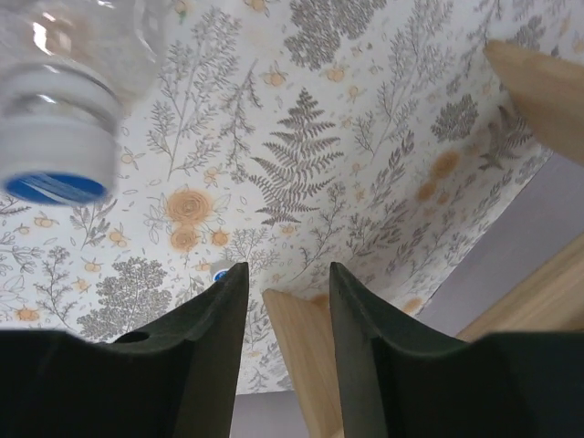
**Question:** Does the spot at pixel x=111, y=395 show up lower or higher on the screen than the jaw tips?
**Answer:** lower

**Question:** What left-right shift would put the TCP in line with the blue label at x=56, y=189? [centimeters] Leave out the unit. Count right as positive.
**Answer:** -6.4

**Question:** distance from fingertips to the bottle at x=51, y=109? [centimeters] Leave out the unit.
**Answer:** 9.7

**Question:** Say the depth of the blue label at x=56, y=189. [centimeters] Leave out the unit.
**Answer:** 9.8

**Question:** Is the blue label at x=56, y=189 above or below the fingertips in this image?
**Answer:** above

